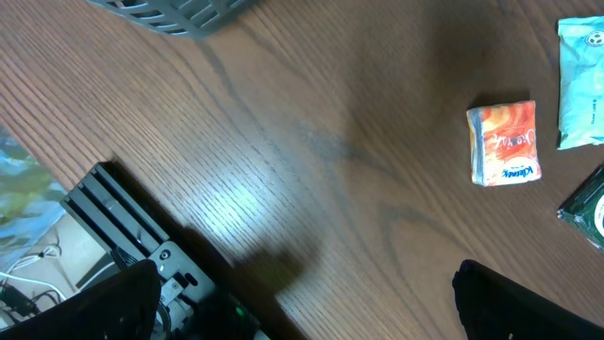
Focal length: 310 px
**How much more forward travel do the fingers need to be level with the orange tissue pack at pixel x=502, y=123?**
0.190 m

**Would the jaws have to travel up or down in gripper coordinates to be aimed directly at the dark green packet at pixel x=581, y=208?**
down

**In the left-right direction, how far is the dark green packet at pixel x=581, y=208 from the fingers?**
0.263 m right

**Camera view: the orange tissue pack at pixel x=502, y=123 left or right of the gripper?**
right

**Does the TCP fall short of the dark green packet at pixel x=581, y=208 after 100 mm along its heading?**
yep

